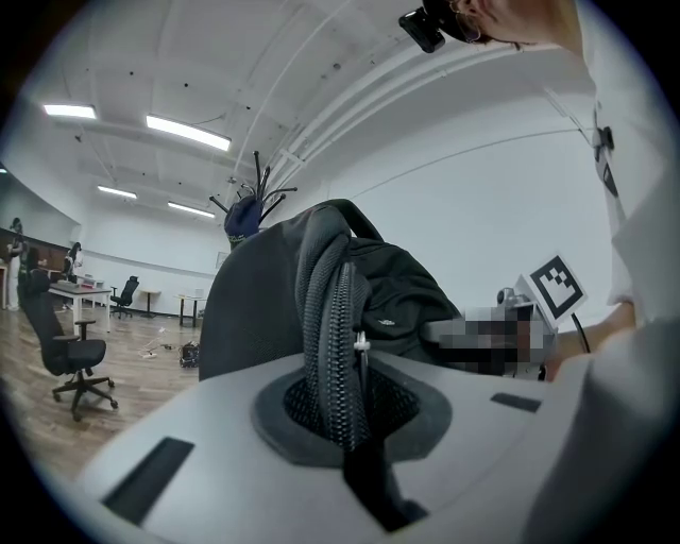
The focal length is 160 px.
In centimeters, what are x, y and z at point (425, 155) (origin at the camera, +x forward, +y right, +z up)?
(100.8, 64.9, 89.8)

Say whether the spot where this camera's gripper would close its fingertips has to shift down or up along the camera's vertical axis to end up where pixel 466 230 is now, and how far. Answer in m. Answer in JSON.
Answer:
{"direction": "up", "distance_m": 0.293}

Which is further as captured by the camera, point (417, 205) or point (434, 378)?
point (417, 205)

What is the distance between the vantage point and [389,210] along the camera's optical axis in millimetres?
1194

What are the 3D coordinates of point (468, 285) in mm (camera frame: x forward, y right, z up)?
(750, 693, -80)

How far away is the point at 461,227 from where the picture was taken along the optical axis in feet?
2.661

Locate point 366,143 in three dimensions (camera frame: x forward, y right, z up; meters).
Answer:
(1.497, 0.265, 1.407)

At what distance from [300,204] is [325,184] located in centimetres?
62.9

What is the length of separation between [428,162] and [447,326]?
1.332 meters

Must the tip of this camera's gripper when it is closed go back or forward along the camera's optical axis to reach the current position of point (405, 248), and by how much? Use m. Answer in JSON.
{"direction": "forward", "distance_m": 0.949}

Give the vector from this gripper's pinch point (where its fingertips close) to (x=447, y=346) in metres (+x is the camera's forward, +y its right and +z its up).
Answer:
(0.032, 0.104, -0.027)

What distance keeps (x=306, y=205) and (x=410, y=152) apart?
5.013 ft

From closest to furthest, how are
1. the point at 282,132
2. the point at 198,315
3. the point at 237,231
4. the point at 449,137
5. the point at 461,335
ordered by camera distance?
1. the point at 461,335
2. the point at 237,231
3. the point at 449,137
4. the point at 282,132
5. the point at 198,315

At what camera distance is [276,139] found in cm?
208.9

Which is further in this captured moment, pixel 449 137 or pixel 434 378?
pixel 449 137

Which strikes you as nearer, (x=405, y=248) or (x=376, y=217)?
(x=405, y=248)

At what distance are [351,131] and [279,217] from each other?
1946 mm

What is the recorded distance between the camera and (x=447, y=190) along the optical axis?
883mm

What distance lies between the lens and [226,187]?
9.544 feet

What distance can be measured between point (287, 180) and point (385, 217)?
1638 millimetres

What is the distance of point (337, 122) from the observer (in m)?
1.178

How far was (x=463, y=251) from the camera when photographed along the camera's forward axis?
79.1cm

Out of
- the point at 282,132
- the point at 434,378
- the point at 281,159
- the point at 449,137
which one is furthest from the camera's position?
the point at 282,132

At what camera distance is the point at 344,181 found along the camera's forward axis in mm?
1653

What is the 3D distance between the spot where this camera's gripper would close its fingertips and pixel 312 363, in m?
0.043

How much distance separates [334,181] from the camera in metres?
1.799

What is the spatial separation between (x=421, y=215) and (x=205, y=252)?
17.016ft
